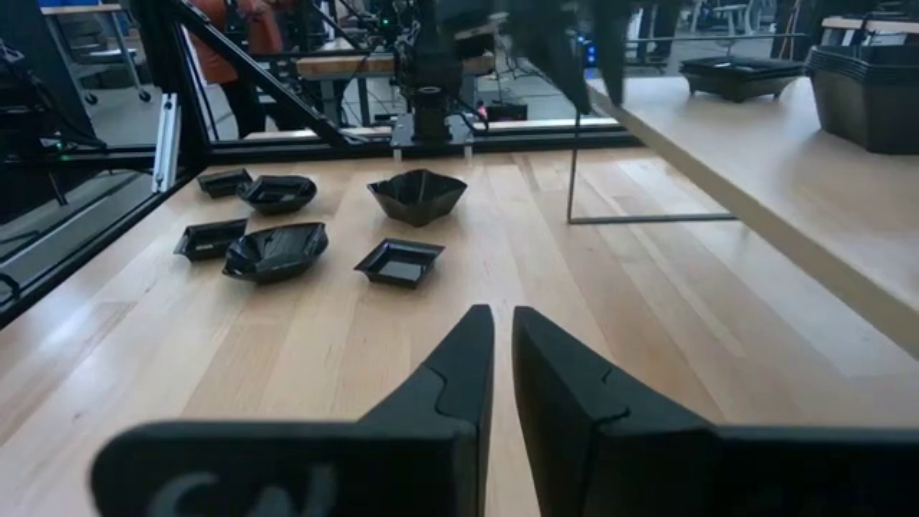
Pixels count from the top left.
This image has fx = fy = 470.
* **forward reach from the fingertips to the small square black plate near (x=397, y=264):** 12.3 inches
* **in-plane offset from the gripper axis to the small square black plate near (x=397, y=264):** 2.7 inches to the left / 4.0 inches down
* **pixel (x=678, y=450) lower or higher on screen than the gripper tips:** lower
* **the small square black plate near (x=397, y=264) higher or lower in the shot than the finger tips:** higher
